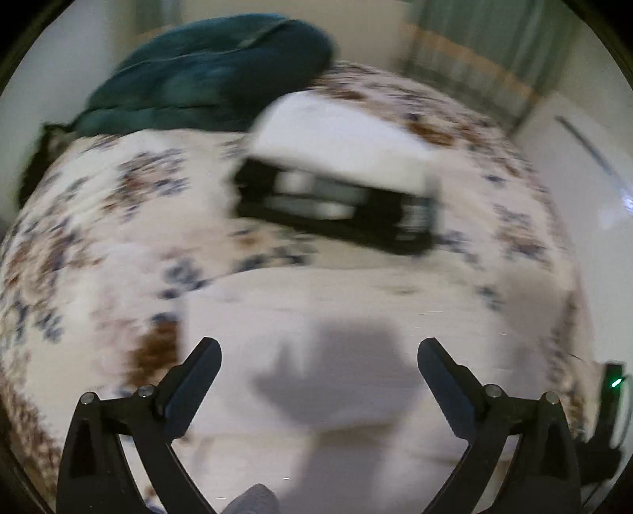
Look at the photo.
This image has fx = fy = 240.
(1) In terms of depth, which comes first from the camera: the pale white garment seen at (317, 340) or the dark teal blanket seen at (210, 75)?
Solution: pale white garment
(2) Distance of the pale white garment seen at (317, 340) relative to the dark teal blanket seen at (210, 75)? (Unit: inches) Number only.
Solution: 20
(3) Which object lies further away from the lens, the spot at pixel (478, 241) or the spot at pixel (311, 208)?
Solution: spot at pixel (478, 241)
